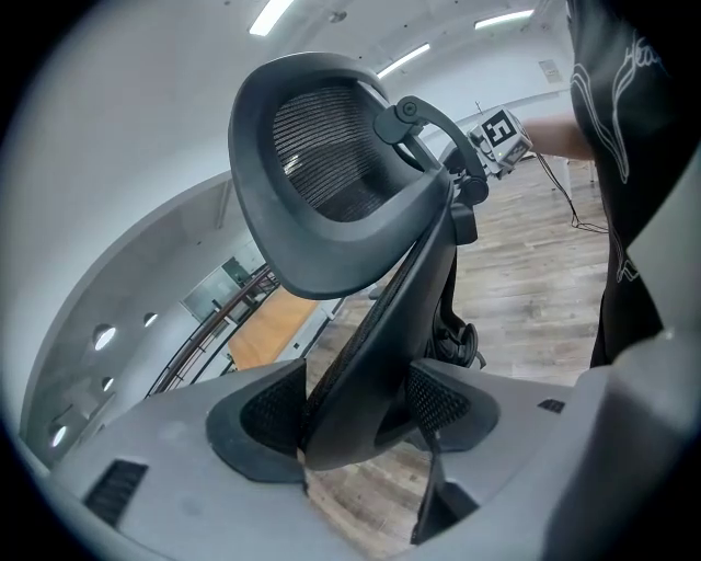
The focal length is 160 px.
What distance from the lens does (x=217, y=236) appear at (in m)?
4.910

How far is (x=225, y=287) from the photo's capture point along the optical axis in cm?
567.9

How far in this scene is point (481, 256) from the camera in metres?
1.456

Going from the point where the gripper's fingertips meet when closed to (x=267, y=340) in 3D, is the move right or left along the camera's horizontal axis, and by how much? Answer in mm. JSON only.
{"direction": "left", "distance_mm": 490}

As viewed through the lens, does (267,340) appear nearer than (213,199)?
Yes

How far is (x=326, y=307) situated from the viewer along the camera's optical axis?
2.032m

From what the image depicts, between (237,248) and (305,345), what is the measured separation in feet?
18.365

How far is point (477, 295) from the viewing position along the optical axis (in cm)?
118.2

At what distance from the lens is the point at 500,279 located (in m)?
1.129

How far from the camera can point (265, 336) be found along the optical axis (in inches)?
35.63

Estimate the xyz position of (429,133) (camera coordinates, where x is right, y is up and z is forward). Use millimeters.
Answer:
(1926, 3643, 3071)

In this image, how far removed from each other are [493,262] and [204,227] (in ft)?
22.555

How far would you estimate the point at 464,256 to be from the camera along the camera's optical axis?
5.275ft

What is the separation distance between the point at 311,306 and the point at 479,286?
1368 mm

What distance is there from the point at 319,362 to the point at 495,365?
1.552 meters

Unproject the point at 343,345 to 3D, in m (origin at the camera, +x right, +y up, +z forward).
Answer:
(-0.091, -0.687, 1.646)

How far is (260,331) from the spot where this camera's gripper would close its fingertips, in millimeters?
1166

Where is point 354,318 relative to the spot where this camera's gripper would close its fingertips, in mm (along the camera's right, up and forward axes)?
(17, -396, 1782)

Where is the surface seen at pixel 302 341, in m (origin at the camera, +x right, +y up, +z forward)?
(-0.598, -0.748, 1.892)

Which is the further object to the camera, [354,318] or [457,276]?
[354,318]

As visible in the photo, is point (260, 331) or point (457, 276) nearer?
point (260, 331)

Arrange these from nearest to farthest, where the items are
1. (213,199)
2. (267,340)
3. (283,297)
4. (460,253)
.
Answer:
(267,340) < (283,297) < (460,253) < (213,199)

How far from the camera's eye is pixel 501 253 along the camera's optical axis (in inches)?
51.51

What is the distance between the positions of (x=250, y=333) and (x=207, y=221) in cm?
531.4

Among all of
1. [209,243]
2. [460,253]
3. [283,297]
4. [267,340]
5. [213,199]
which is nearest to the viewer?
[267,340]

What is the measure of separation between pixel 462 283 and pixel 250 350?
5.801 ft

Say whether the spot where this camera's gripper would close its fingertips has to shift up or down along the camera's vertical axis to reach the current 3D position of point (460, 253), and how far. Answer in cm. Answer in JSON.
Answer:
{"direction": "up", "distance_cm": 35.5}
